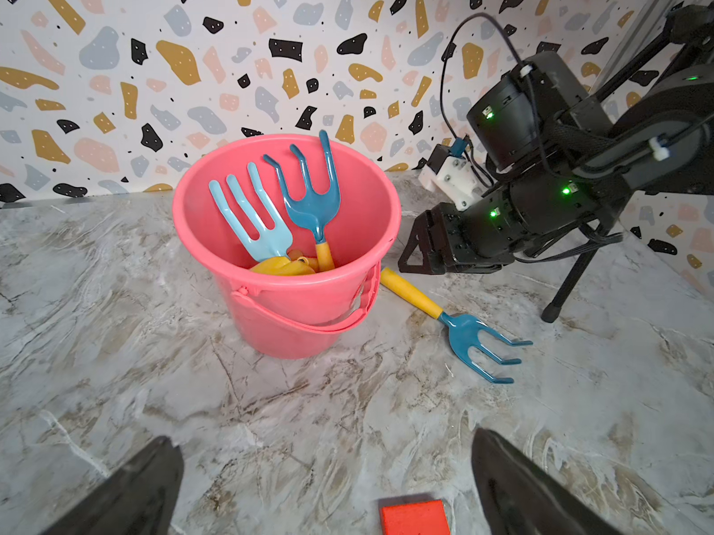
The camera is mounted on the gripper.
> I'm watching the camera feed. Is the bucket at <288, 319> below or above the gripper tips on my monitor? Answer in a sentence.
The bucket at <288, 319> appears above the gripper tips in the picture.
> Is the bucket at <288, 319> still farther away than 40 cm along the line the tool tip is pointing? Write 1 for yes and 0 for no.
0
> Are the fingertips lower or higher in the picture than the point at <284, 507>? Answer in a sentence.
The fingertips are higher in the picture.
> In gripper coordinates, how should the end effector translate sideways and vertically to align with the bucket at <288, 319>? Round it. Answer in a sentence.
It's 3 cm left and 5 cm down.
